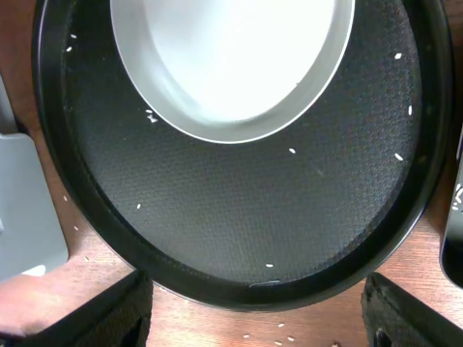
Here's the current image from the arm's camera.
alignment offset from the tool axis to the plate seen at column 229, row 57: left 0.9 in, then up 2.0 in
the round black tray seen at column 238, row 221 side relative to gripper (left/right): left
gripper approach distance the plate: 7.5 in
